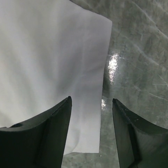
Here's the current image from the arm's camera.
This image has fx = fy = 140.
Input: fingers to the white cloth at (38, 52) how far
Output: approximately 7.6 centimetres
